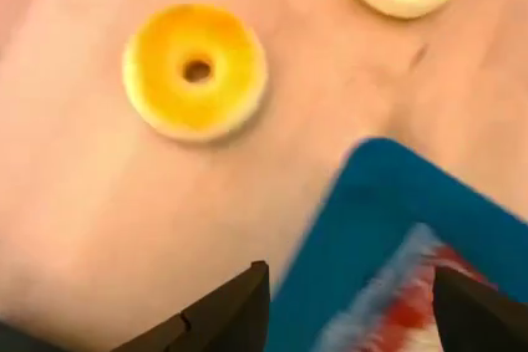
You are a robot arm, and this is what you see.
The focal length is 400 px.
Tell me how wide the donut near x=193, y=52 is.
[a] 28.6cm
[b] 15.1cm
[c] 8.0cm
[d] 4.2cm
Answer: [c]
